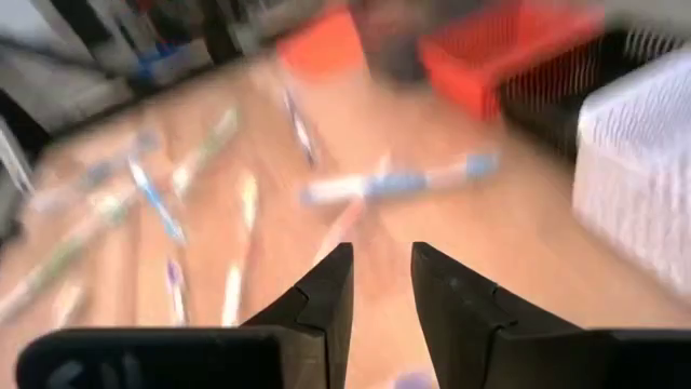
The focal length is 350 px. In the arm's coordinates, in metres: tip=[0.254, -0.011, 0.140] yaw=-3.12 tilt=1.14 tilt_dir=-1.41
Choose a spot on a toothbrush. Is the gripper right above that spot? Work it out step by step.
Toothbrush: pixel (402, 183)
Where the gripper would land: (435, 387)
Offset right in the image ≈ -0.001 m
Offset up in the image ≈ 0.180 m
Image right, in the arm's axes = (cos(yaw), sin(yaw)) = (cos(-3.12), sin(-3.12)) = (-1.000, -0.022)
Image up, in the arm's axes = (-sin(yaw), cos(yaw)) = (0.022, -1.000)
Move = offset right × image right + offset up × image up = -0.001 × (-1.000, -0.022) + 0.180 × (0.022, -1.000) = (0.005, -0.180) m
New position = tip + move = (0.254, -0.011) + (0.005, -0.180) = (0.259, -0.191) m
Distance to move = √(0.005² + (-0.180)²) = 0.180 m
Lined up (within 0.02 m)? 0.180 ≥ 0.02, so no
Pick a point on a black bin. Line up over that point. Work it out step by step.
Black bin: pixel (543, 95)
Where the gripper would land: (435, 387)
Offset right in the image ≈ 0.155 m
Offset up in the image ≈ 0.257 m
Image right, in the arm's axes = (cos(yaw), sin(yaw)) = (cos(-3.12), sin(-3.12)) = (-1.000, -0.022)
Image up, in the arm's axes = (-sin(yaw), cos(yaw)) = (0.022, -1.000)
Move = offset right × image right + offset up × image up = 0.155 × (-1.000, -0.022) + 0.257 × (0.022, -1.000) = (-0.149, -0.260) m
New position = tip + move = (0.254, -0.011) + (-0.149, -0.260) = (0.105, -0.271) m
Distance to move = √((-0.149)² + (-0.260)²) = 0.300 m
Lined up already (within 0.02 m)? 0.300 ≥ 0.02, so no
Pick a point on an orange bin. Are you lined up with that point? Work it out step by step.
Orange bin: pixel (519, 32)
Where the gripper would land: (435, 387)
Offset right in the image ≈ 0.171 m
Offset up in the image ≈ 0.378 m
Image right, in the arm's axes = (cos(yaw), sin(yaw)) = (cos(-3.12), sin(-3.12)) = (-1.000, -0.022)
Image up, in the arm's axes = (-sin(yaw), cos(yaw)) = (0.022, -1.000)
Move = offset right × image right + offset up × image up = 0.171 × (-1.000, -0.022) + 0.378 × (0.022, -1.000) = (-0.163, -0.382) m
New position = tip + move = (0.254, -0.011) + (-0.163, -0.382) = (0.091, -0.393) m
Distance to move = √((-0.163)² + (-0.382)²) = 0.415 m
Lined up (within 0.02 m)? 0.415 ≥ 0.02, so no
